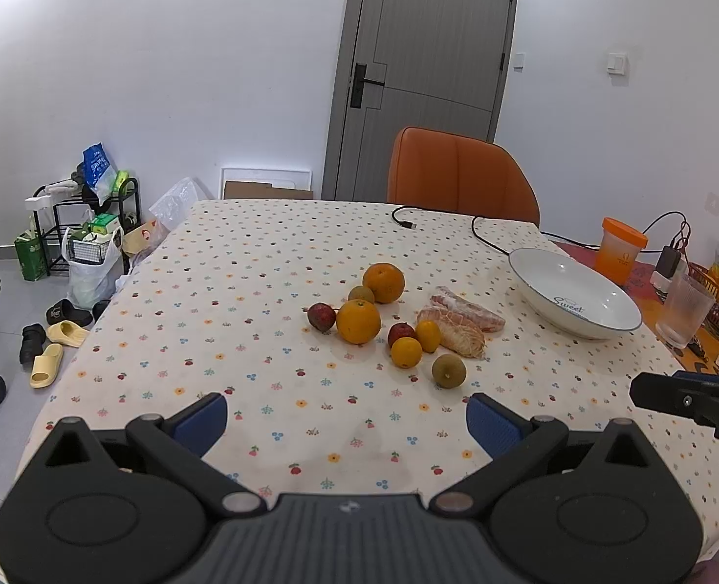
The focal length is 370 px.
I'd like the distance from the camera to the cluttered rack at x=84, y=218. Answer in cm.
142.5 cm
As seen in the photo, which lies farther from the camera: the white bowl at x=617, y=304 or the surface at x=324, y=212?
The surface at x=324, y=212
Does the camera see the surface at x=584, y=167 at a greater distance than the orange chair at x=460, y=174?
Yes
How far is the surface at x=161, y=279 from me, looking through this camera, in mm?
348 mm
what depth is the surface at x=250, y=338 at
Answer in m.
0.291 m
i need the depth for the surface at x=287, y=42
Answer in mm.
1398 mm
